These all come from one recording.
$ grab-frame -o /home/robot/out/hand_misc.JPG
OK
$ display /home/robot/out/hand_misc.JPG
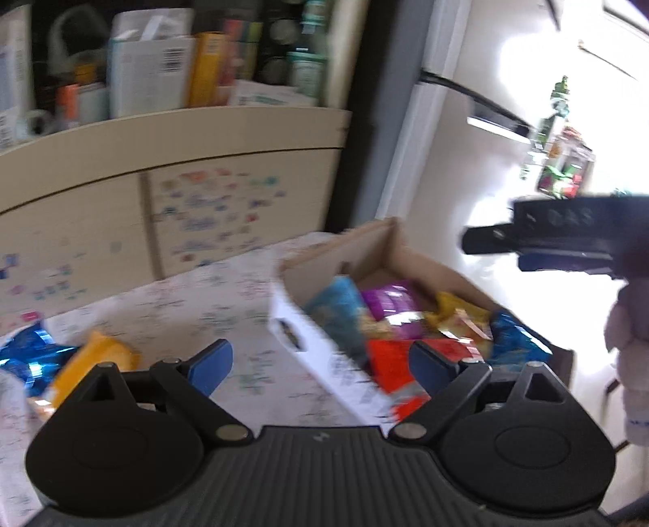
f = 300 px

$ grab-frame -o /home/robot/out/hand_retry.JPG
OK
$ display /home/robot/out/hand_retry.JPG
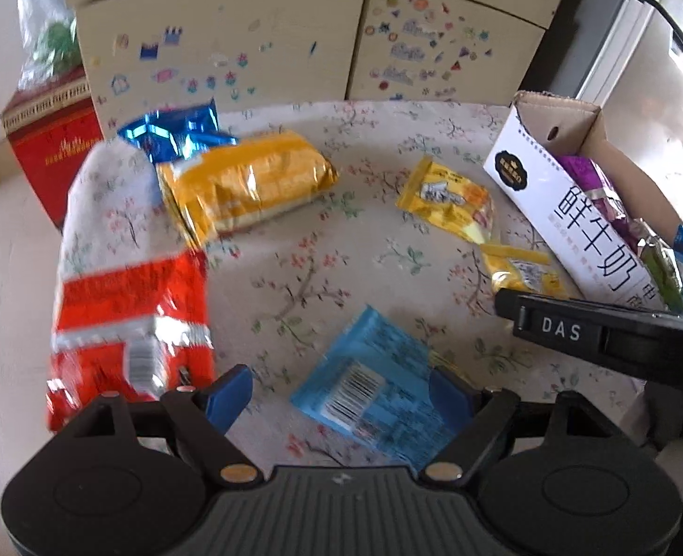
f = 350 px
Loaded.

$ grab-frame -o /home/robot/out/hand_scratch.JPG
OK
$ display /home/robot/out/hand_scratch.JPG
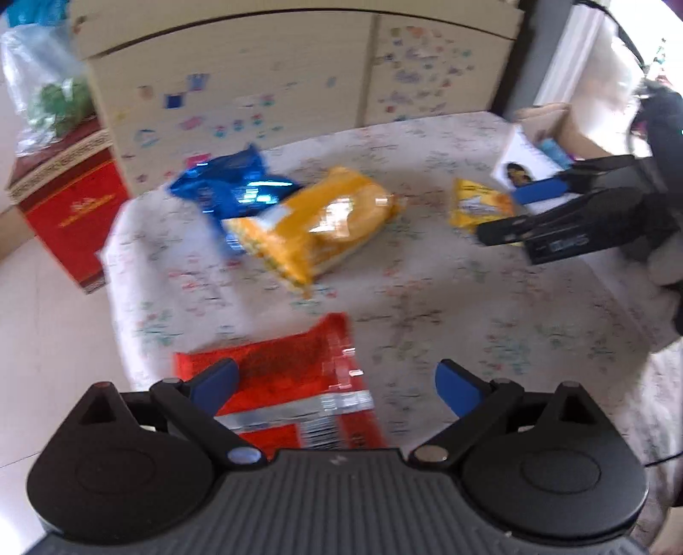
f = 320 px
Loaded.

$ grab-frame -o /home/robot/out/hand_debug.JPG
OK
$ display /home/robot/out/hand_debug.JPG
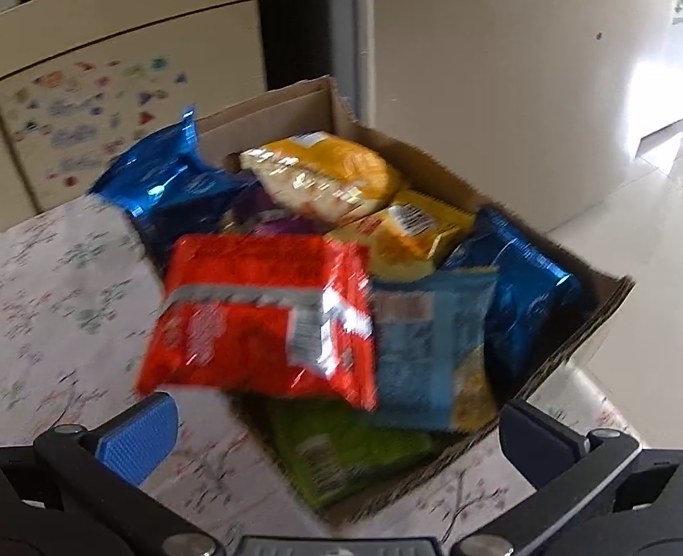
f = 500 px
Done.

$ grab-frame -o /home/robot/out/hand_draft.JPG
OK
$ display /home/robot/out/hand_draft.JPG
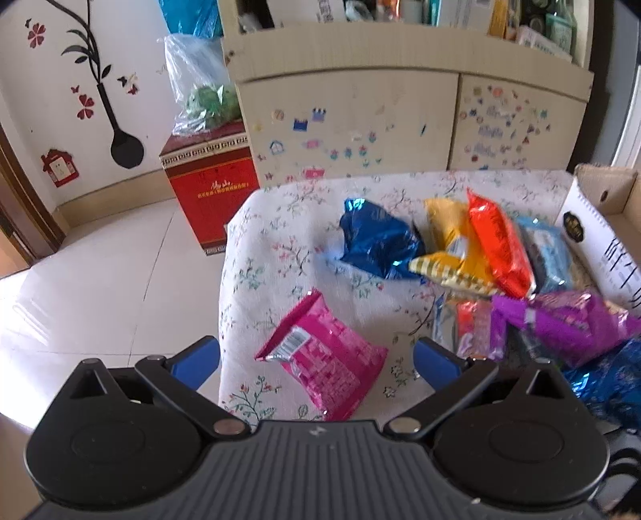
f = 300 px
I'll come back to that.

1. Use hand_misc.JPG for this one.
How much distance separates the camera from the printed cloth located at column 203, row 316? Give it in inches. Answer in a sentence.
The depth of the printed cloth located at column 203, row 316 is 12.5 in.
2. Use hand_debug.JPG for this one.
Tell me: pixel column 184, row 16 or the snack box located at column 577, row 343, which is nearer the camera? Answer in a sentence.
From the camera's viewpoint, the closer of pixel column 184, row 16 and the snack box located at column 577, row 343 is the snack box located at column 577, row 343.
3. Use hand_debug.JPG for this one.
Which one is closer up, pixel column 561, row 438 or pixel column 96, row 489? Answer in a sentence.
Between pixel column 96, row 489 and pixel column 561, row 438, the nearer to the camera turns out to be pixel column 96, row 489.
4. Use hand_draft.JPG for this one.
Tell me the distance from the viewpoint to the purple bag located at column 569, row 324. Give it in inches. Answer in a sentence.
Along the camera's viewing axis, the purple bag located at column 569, row 324 is 5.7 in out.
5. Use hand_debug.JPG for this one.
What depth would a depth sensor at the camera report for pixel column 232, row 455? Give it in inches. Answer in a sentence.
The distance from the camera to pixel column 232, row 455 comes out to 10.2 in.
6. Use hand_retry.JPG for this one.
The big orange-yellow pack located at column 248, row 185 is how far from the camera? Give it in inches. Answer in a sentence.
From the lens, the big orange-yellow pack located at column 248, row 185 is about 7.9 in away.
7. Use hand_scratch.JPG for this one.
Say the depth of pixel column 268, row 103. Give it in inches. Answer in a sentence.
Pixel column 268, row 103 appears at a camera distance of 10.5 in.
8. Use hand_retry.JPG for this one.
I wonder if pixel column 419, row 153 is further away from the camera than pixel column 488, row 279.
yes
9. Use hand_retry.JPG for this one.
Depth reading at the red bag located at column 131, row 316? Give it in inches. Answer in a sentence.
As far as I can tell, the red bag located at column 131, row 316 is 5.8 in from the camera.
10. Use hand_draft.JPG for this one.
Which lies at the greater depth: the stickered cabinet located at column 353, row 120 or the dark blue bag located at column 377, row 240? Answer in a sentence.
Between the dark blue bag located at column 377, row 240 and the stickered cabinet located at column 353, row 120, the one that lies farther from the camera is the stickered cabinet.
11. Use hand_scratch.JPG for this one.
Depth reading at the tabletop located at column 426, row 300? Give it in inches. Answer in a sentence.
The tabletop located at column 426, row 300 sits 8.5 in from the camera.
